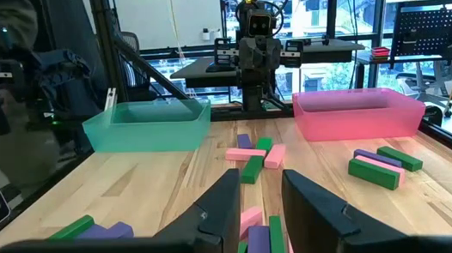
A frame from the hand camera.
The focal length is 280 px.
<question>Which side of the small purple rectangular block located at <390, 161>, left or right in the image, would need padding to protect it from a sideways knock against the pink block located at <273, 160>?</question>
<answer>Left.</answer>
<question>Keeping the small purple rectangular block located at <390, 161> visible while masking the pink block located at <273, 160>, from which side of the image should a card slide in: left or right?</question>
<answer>Left.</answer>
